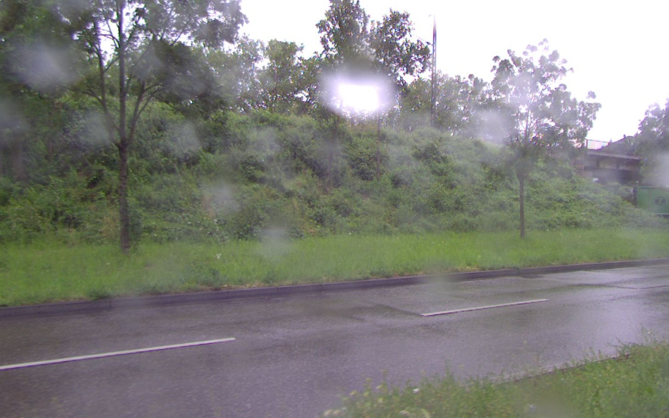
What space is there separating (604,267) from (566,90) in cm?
644

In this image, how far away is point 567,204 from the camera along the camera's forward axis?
2865cm

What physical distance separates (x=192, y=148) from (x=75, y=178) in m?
4.62

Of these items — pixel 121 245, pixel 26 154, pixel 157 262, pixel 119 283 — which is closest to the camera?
pixel 119 283

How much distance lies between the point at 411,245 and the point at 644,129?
65.8 feet

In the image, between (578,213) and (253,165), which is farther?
(578,213)

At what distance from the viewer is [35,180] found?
644 inches

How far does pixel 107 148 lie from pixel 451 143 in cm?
2109

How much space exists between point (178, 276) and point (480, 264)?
759 cm

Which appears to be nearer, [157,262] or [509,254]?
[157,262]

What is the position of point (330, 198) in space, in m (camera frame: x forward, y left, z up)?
(20.15, 0.17, 0.42)

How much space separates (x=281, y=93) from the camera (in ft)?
173

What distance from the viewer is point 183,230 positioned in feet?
51.1

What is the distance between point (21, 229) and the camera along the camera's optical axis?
44.1 feet

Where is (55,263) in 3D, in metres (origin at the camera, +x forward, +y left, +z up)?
(10.72, 5.97, -1.12)

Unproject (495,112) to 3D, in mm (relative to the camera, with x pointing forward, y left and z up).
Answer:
(19667, -6356, 3651)

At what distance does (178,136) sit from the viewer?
20.9m

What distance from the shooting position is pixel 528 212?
980 inches

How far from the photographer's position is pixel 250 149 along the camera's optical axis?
22.4m

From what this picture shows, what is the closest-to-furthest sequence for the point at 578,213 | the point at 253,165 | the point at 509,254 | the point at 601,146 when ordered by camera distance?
the point at 509,254 → the point at 253,165 → the point at 578,213 → the point at 601,146

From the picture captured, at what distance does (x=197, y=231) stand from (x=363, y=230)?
605cm

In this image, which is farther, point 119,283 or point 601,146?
point 601,146

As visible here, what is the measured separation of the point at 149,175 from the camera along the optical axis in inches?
725
